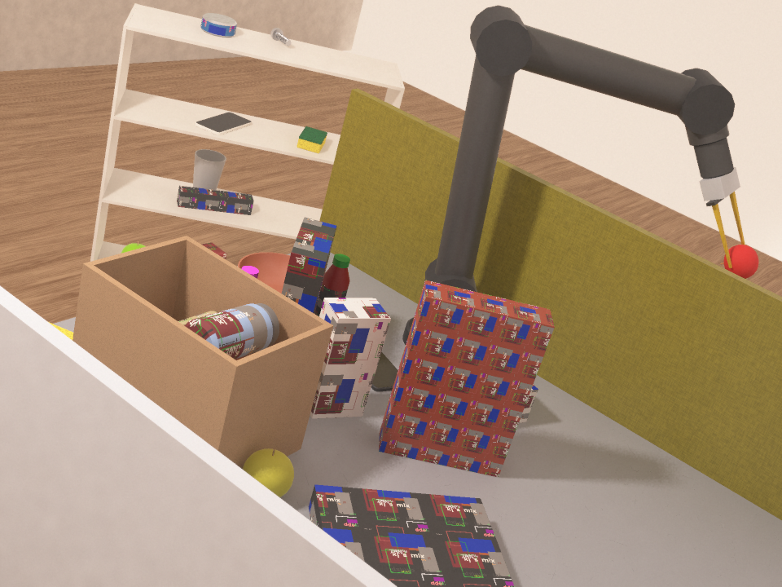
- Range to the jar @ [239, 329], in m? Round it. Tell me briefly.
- The jar @ [239, 329] sits about 1.5 metres away.
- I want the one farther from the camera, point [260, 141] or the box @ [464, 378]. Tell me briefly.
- Point [260, 141], it's more distant.
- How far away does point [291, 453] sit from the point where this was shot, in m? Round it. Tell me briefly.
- Maybe 1.6 metres.
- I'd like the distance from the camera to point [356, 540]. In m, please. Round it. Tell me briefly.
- Its depth is about 1.4 metres.
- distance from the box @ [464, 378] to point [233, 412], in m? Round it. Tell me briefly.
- Roughly 0.4 metres.
